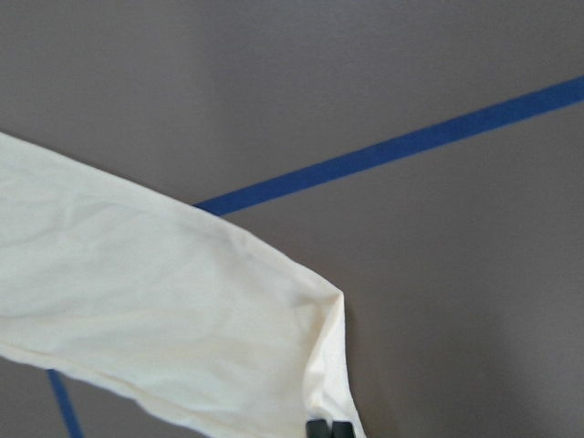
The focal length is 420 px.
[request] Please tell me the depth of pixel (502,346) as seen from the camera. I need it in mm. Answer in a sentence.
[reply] Its depth is about 193mm.
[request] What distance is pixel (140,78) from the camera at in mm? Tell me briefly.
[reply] Depth: 216mm.
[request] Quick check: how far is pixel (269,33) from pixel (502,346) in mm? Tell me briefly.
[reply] approx 181mm
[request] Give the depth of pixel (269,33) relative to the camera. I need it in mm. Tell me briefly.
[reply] Somewhere near 199mm.
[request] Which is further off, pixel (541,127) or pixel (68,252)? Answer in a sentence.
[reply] That's pixel (68,252).
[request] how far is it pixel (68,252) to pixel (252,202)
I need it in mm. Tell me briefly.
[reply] Straight line: 112mm.
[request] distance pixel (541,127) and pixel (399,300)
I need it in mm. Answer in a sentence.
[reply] That's roughly 98mm.
